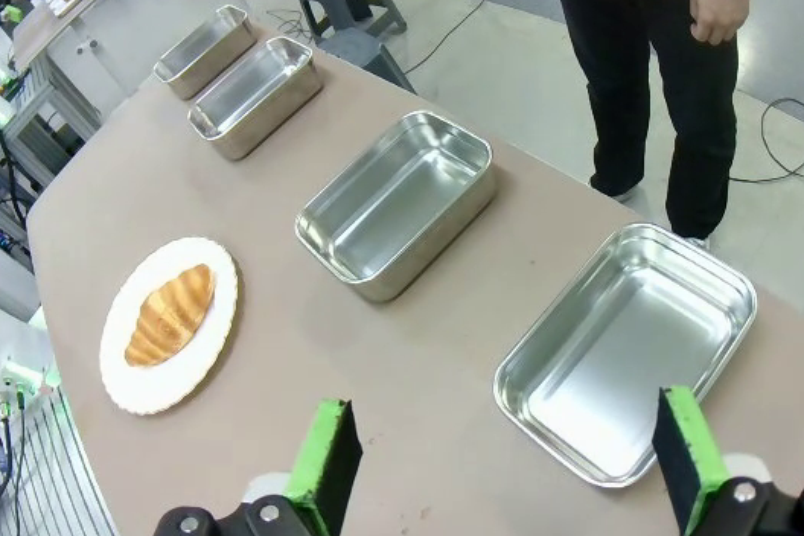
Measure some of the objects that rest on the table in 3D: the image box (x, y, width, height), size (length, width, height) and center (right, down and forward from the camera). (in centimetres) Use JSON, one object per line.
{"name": "rectangular metal tray", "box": [495, 224, 262, 263], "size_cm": [18.3, 12.7, 4.8], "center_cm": [16.6, 6.5, 37.9]}
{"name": "rectangular metal tray", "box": [295, 111, 201, 191], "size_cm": [18.7, 13.9, 5.4], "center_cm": [0.1, -6.2, 52.9]}

